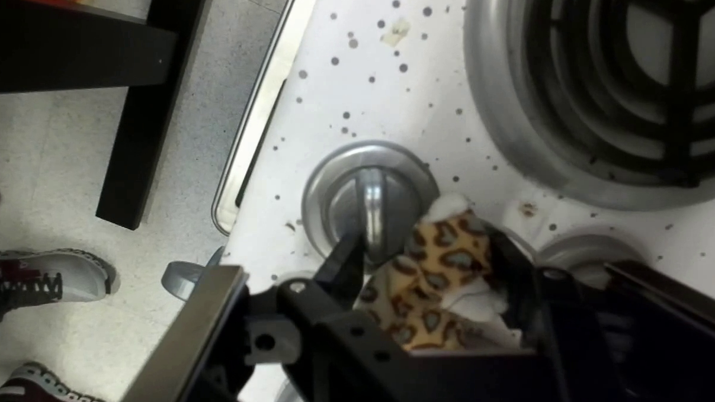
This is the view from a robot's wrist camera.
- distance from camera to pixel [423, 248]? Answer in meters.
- 0.149 m
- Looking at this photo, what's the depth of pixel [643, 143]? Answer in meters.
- 0.153 m
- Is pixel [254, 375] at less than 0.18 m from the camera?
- yes
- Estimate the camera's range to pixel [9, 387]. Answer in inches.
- 32.9 in
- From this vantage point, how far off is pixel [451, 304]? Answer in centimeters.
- 14.2 cm
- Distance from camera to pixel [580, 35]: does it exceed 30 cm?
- no
